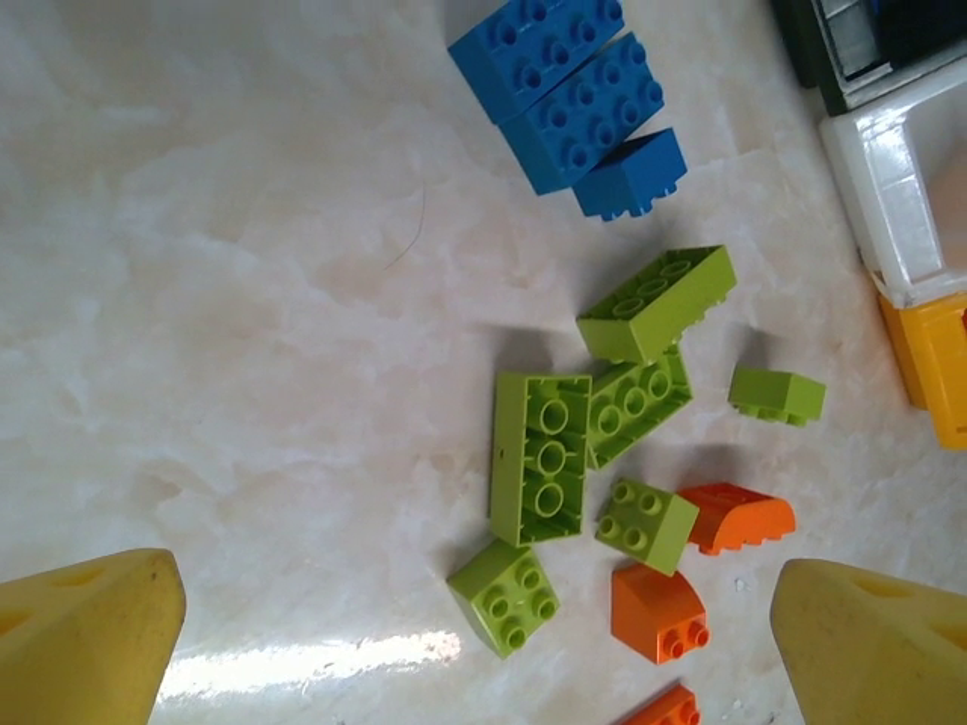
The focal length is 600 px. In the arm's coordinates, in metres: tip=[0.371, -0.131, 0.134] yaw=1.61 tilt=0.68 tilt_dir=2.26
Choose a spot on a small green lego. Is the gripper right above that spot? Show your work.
Small green lego: at (502, 589)
Spot straight below the gripper: (280, 451)
Gap right in the image ≈ 0.076 m
Gap up in the image ≈ -0.057 m
Image right, in the arm's axes = (cos(yaw), sin(yaw)) = (cos(1.61), sin(1.61)) = (-0.039, 0.999)
Image up, in the arm's axes = (-sin(yaw), cos(yaw)) = (-0.999, -0.039)
Move = gap right · image right + gap up · image up = 0.076 · (-0.039, 0.999) + (-0.057) · (-0.999, -0.039) = (0.054, 0.078) m
Goal = tip + move = (0.371, -0.131) + (0.054, 0.078) = (0.425, -0.053) m
Length of the move = √(0.054² + 0.078²) = 0.095 m
Lined up (within 0.02 m)? 0.095 ≥ 0.02, so no
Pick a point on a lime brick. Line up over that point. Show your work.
Lime brick: at (632, 325)
Spot straight below the gripper: (280, 451)
Gap right in the image ≈ 0.124 m
Gap up in the image ≈ 0.041 m
Image right, in the arm's axes = (cos(yaw), sin(yaw)) = (cos(1.61), sin(1.61)) = (-0.039, 0.999)
Image up, in the arm's axes = (-sin(yaw), cos(yaw)) = (-0.999, -0.039)
Move = gap right · image right + gap up · image up = 0.124 · (-0.039, 0.999) + 0.041 · (-0.999, -0.039) = (-0.046, 0.122) m
Goal = tip + move = (0.371, -0.131) + (-0.046, 0.122) = (0.325, -0.009) m
Length of the move = √((-0.046)² + 0.122²) = 0.130 m
Lined up to begin with (within 0.02 m)? 0.130 ≥ 0.02, so no
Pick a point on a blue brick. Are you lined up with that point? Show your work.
Blue brick: at (596, 109)
Spot straight below the gripper: (280, 451)
Gap right in the image ≈ 0.112 m
Gap up in the image ≈ 0.123 m
Image right, in the arm's axes = (cos(yaw), sin(yaw)) = (cos(1.61), sin(1.61)) = (-0.039, 0.999)
Image up, in the arm's axes = (-sin(yaw), cos(yaw)) = (-0.999, -0.039)
Move = gap right · image right + gap up · image up = 0.112 · (-0.039, 0.999) + 0.123 · (-0.999, -0.039) = (-0.127, 0.107) m
Goal = tip + move = (0.371, -0.131) + (-0.127, 0.107) = (0.244, -0.024) m
Length of the move = √((-0.127)² + 0.107²) = 0.166 m
Lined up (within 0.02 m)? 0.166 ≥ 0.02, so no
